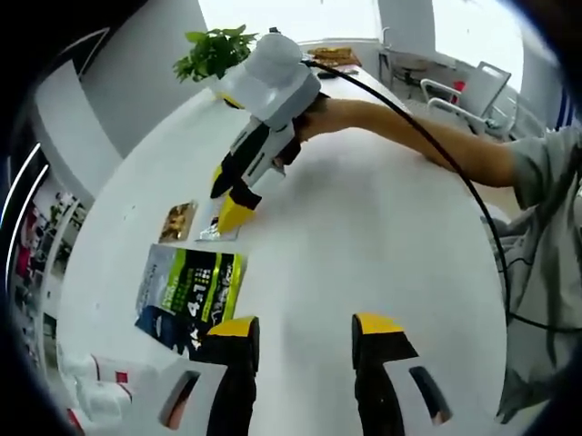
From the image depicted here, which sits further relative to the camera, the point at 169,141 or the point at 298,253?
the point at 169,141

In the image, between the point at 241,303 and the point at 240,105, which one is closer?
the point at 240,105

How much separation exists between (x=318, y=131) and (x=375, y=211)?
109 mm

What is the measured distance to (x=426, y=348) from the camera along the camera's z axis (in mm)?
110

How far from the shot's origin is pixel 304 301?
0.155m

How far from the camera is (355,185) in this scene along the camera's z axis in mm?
214

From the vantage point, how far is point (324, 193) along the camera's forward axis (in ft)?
0.706

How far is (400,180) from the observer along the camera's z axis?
0.207 metres

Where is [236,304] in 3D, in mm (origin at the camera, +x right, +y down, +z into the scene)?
(-59, 69, 162)

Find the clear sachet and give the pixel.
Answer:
(210, 232)

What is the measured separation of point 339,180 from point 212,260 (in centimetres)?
17.0

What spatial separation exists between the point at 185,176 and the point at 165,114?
8.565 feet

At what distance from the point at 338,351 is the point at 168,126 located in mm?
963

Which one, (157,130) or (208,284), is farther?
(157,130)

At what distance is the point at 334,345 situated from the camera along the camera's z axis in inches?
5.12

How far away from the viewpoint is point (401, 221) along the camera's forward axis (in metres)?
0.177

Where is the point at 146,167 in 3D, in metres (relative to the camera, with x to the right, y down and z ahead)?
(-0.446, -0.181, 0.406)

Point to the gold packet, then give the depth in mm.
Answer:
(177,221), 240 mm

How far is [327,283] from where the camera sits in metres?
0.159

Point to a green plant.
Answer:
(210, 52)
